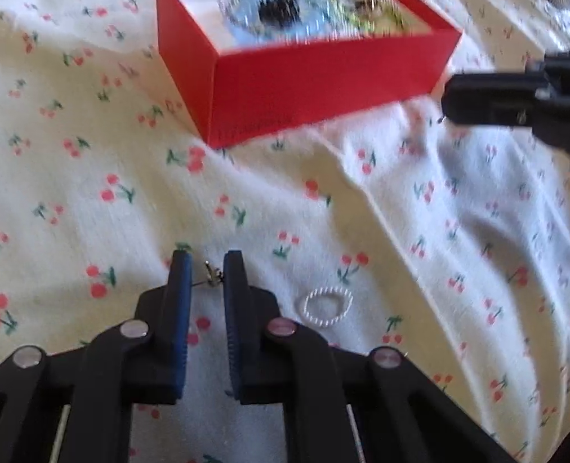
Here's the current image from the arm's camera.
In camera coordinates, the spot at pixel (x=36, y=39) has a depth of 5 inches.
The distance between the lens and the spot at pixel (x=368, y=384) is 3 inches.
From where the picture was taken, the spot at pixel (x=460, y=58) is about 11 inches away.
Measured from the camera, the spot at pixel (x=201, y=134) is 6 inches away.
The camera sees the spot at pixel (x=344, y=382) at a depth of 3 inches.
